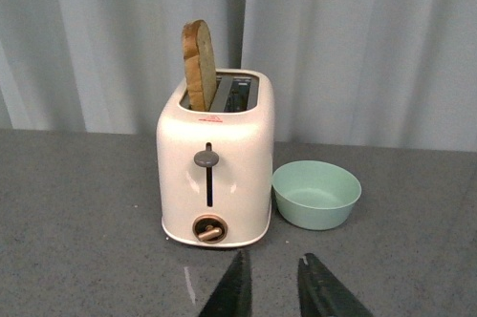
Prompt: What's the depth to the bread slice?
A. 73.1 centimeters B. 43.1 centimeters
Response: B. 43.1 centimeters

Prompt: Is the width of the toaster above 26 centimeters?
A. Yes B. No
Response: B. No

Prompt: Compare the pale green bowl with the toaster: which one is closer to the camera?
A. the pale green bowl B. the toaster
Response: B. the toaster

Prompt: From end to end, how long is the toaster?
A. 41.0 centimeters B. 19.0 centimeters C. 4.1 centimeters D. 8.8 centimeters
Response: B. 19.0 centimeters

